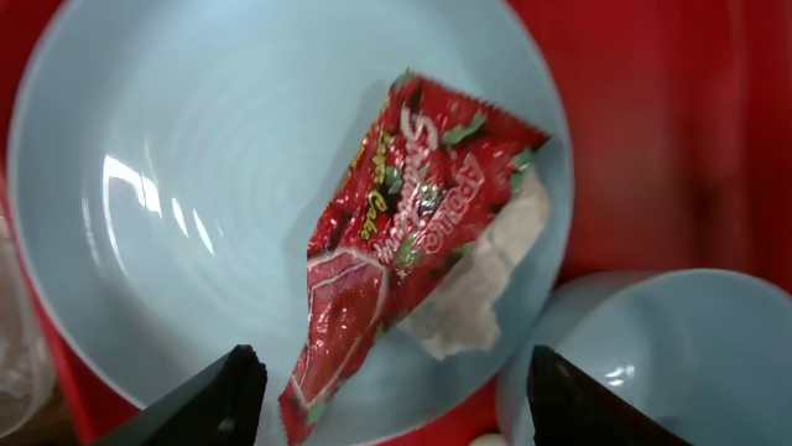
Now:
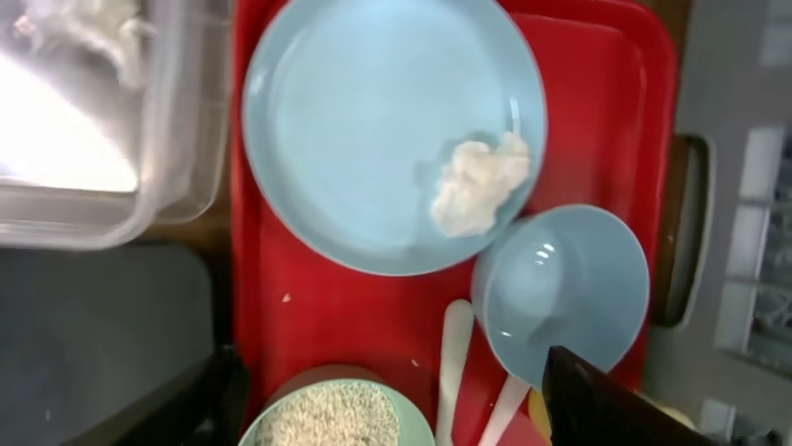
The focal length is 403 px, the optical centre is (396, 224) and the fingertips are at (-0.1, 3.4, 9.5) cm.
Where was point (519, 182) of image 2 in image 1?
[527, 249]
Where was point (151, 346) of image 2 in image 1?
out of view
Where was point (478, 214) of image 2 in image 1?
[465, 321]
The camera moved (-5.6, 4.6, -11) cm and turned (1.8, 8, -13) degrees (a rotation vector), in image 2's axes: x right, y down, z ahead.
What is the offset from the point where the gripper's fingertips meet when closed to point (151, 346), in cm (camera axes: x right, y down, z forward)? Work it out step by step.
Match in image 1: out of view, so can't triangulate
Depth ≈ 24.2 cm
Right of the camera ≈ -14.9 cm
Down from the camera ≈ 7.4 cm
Offset = (right, down, depth) − fingertips = (-14.9, 7.4, 24.2) − (-0.1, 3.4, 9.5) = (-14.8, 4.0, 14.7) cm
Between the fingers? no
